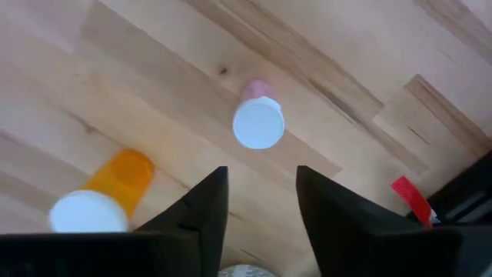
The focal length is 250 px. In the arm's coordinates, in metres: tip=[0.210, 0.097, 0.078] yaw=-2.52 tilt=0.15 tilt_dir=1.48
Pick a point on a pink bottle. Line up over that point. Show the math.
Pink bottle: at (258, 117)
Spot straight below the gripper: (269, 150)
Error right in the image ≈ -0.007 m
Error up in the image ≈ 0.018 m
Image right, in the arm's axes = (cos(yaw), sin(yaw)) = (cos(-2.52), sin(-2.52)) = (-0.813, -0.582)
Image up, in the arm's axes = (-sin(yaw), cos(yaw)) = (0.582, -0.813)
Move = error right × image right + error up × image up = -0.007 × (-0.813, -0.582) + 0.018 × (0.582, -0.813) = (0.016, -0.011) m
Goal = tip + move = (0.210, 0.097) + (0.016, -0.011) = (0.226, 0.086) m
Distance to move = √(0.016² + (-0.011)²) = 0.019 m
Lined up already (within 0.02 m)? 0.019 < 0.02, so yes
